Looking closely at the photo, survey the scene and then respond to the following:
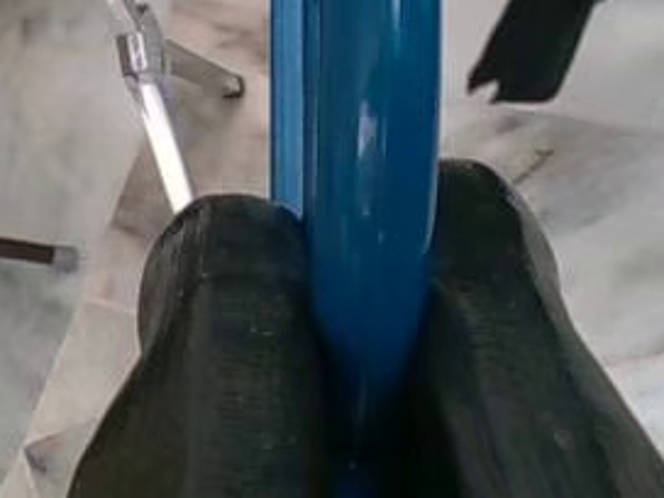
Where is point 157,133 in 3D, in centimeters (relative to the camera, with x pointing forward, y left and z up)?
(76.6, 13.7, 9.1)

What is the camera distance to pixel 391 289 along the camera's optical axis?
70 mm

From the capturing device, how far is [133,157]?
110.6cm

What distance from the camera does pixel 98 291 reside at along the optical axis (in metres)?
1.01

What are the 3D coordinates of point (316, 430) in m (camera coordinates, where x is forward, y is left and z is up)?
(0.063, 0.001, -0.011)

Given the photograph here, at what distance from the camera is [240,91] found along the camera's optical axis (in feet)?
3.66

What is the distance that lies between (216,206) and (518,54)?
0.79 metres

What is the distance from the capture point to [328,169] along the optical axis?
70 mm

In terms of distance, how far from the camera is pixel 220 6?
122.4 cm

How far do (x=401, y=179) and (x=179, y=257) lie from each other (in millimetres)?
19

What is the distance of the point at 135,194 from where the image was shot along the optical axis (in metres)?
1.07

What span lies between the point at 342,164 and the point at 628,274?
0.90 metres

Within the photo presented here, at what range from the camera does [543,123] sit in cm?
103.4

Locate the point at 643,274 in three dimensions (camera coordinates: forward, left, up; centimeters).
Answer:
(92.1, -28.1, -2.2)

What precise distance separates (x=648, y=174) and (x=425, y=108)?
96.1 cm

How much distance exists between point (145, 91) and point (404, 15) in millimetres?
704

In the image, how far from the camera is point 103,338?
3.214 feet
